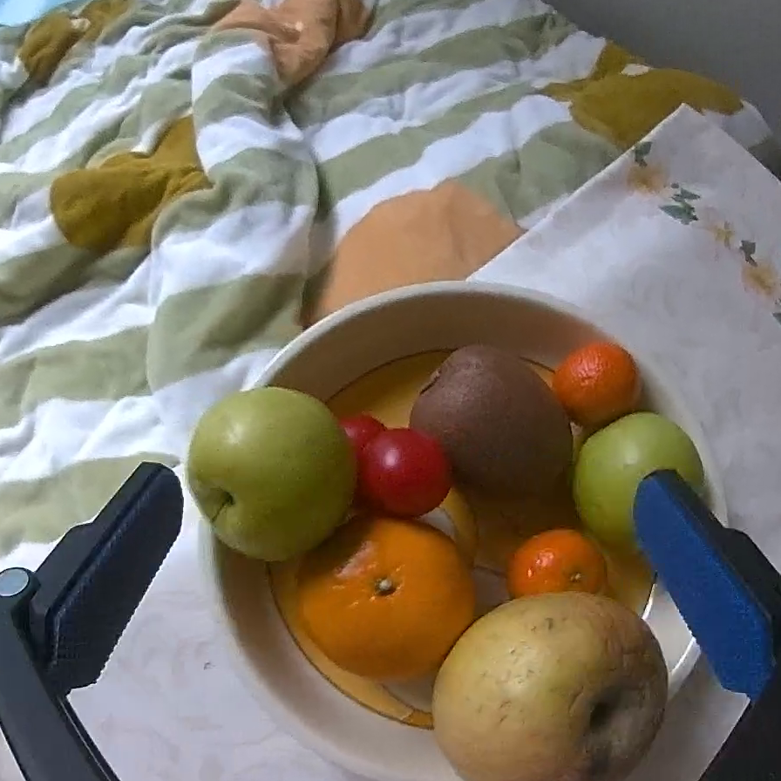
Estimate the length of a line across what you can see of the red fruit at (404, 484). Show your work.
Physical size ≈ 2.9 cm
Opposite edges: (404, 428), (404, 516)
Apparent size = 516 - 428 = 88 px
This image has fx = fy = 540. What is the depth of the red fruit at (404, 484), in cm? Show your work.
Distance from the camera = focal length · physical size / apparent size = 540 · 2.9 / 88 = 17.8 cm
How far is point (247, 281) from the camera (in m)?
0.404
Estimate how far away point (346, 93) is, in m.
0.631
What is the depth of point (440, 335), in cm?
23.1
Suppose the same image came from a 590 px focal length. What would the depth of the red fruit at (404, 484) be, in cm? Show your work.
Distance from the camera = focal length · physical size / apparent size = 590 · 2.9 / 88 = 19.4 cm
